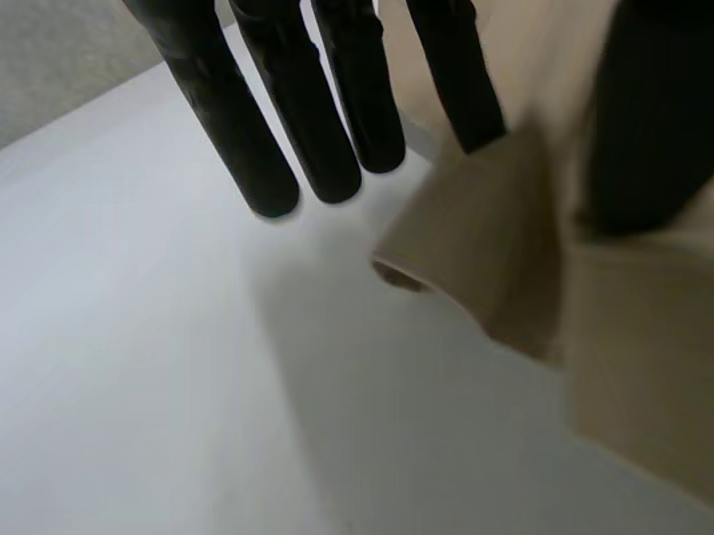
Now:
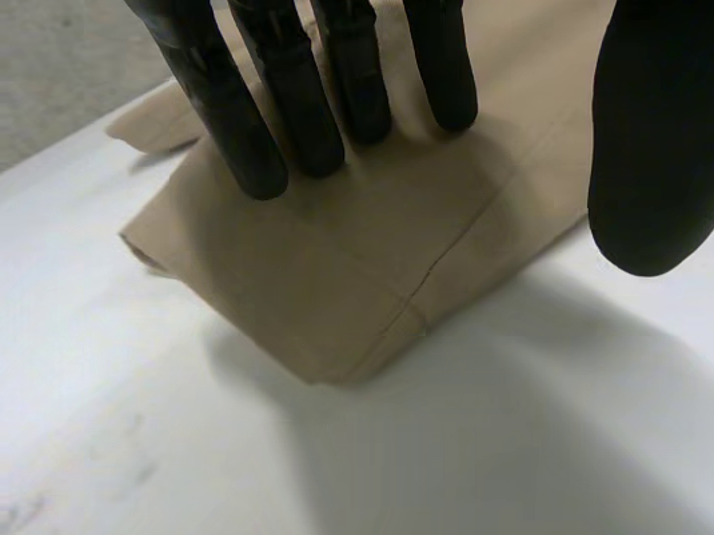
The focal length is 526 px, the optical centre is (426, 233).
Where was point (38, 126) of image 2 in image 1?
[135, 46]
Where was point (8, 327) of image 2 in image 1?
[130, 306]
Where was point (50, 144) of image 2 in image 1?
[147, 68]
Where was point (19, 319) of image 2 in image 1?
[142, 297]
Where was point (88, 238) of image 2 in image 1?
[214, 193]
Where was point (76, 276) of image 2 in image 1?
[207, 248]
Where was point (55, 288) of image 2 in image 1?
[182, 260]
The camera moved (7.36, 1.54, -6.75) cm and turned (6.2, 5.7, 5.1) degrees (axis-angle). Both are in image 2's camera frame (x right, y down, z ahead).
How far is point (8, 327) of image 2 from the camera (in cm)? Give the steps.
In image 1: (130, 306)
Lens distortion: small
Corrected for the turn = (130, 306) rotated by (-6.2, -5.7, -5.1) degrees = (59, 403)
Parallax in y = 403 - 327 = 76 px
Pixels from centre = 403 - 233 = 170 px
Depth = (focal length × move down - pixels from centre × move ahead) / parallax = (526 × 1.54 - 170 × (-6.75)) / 76 = (810.04 - (-1147.5)) / 76 = 1957.54 / 76 = 25.8 cm
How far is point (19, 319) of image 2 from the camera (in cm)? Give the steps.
In image 1: (142, 297)
Lens distortion: small
Corrected for the turn = (142, 297) rotated by (-6.2, -5.7, -5.1) degrees = (73, 392)
Parallax in y = 392 - 319 = 73 px
Pixels from centre = 392 - 233 = 159 px
Depth = (focal length × move down - pixels from centre × move ahead) / parallax = (526 × 1.54 - 159 × (-6.75)) / 73 = (810.04 - (-1073.25)) / 73 = 1883.29 / 73 = 25.8 cm
